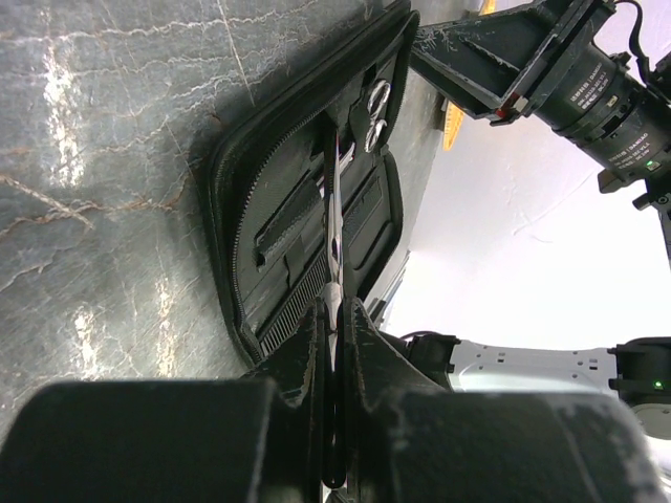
| shallower of the spot at (40, 467) and the spot at (98, 19) | spot at (40, 467) |
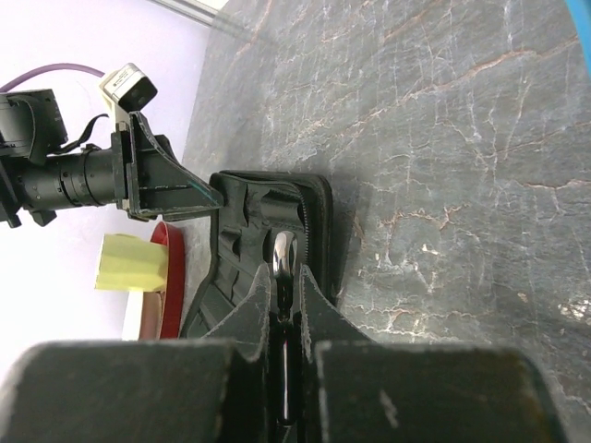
| shallower of the spot at (526, 376) and the spot at (302, 208) | spot at (526, 376) |
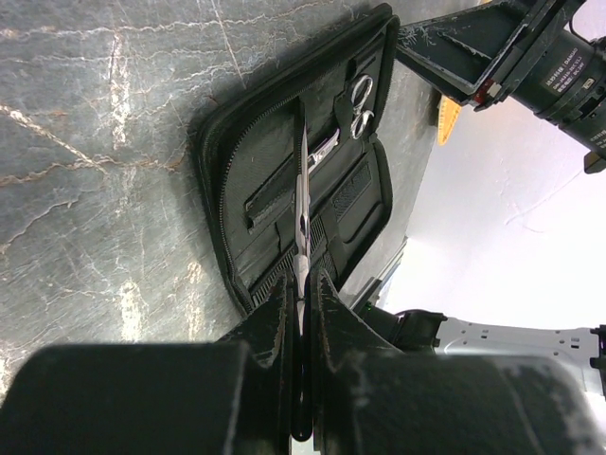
| shallower of the spot at (8, 350) and the spot at (484, 314) | spot at (8, 350) |
